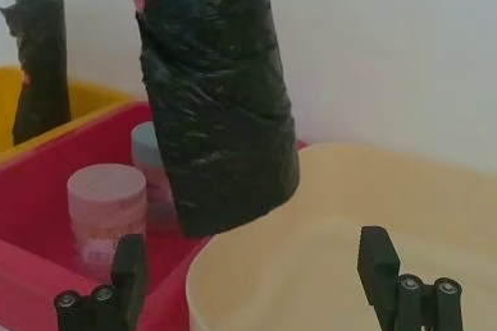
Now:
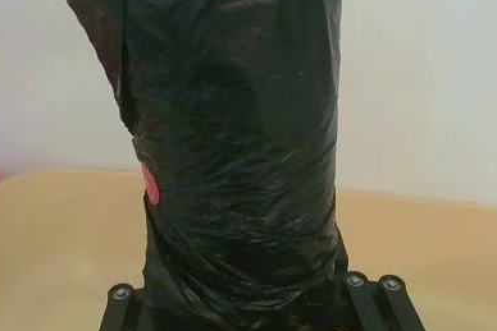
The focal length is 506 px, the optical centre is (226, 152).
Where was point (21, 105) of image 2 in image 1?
[340, 92]
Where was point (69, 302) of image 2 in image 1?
[347, 248]
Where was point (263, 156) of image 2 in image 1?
moved
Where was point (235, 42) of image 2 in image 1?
moved
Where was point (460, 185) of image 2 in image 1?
out of view
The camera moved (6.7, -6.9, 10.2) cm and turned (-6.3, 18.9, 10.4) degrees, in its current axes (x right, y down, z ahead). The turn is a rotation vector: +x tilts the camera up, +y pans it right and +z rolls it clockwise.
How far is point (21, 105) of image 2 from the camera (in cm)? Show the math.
Same point in image 1: (340, 92)
Lens distortion: small
With the camera's turn undone = (340, 92) rotated by (6.3, -18.9, -10.4) degrees = (154, 31)
Shift in x = 154 - 21 = 133 px
Pixels from centre = 154 - 226 = -72 px
Depth = (focal length * move right - pixels from centre * move ahead) / shift = (506 * 6.7 - (-72) * 10.2) / 133 = (3390.2 - (-734.4)) / 133 = 4124.6 / 133 = 31.0 cm
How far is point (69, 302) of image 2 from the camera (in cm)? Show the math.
Same point in image 1: (347, 248)
Lens distortion: small
With the camera's turn undone = (347, 248) rotated by (6.3, -18.9, -10.4) degrees = (188, 182)
Shift in y = 182 - 302 = -120 px
Pixels from centre = 182 - 152 = 30 px
Depth = (focal length * move down - pixels from centre * move ahead) / shift = (506 * (-6.9) - 30 * 10.2) / (-120) = (-3491.4 - 306) / (-120) = -3797.4 / (-120) = 31.6 cm
